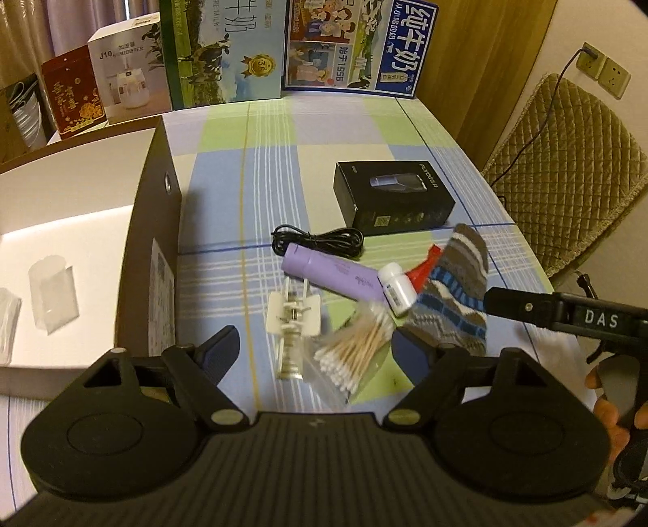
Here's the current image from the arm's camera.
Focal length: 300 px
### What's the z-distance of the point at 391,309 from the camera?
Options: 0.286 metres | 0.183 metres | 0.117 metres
0.286 metres

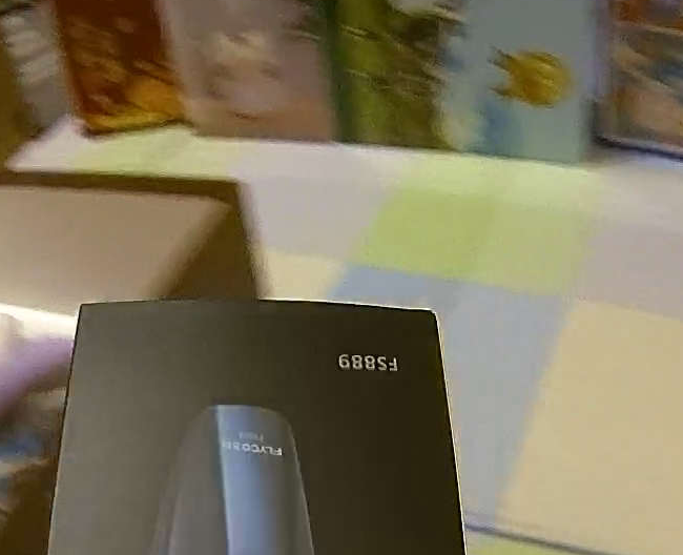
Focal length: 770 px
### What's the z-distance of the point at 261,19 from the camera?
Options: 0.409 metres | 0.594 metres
0.594 metres

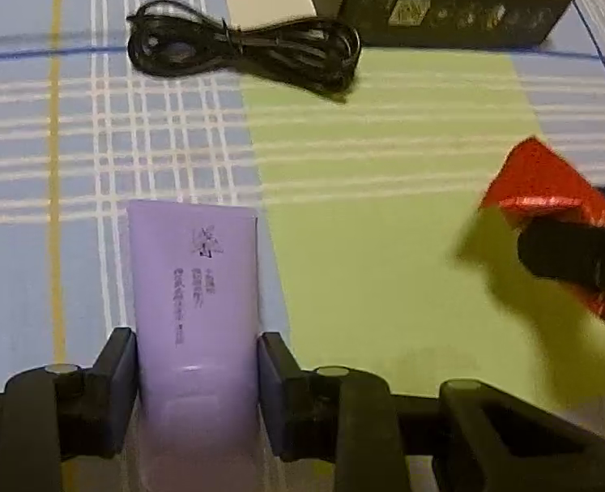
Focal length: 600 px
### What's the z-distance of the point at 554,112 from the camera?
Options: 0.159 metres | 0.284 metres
0.284 metres

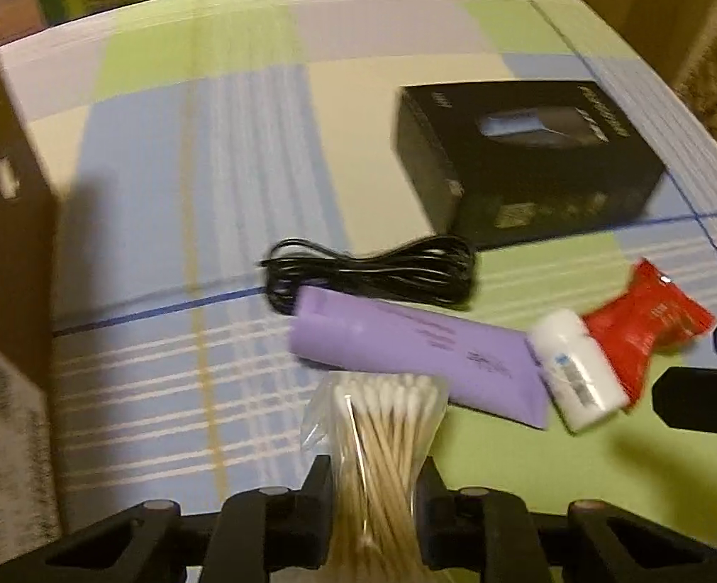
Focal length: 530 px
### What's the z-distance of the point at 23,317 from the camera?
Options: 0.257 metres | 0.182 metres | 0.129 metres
0.182 metres

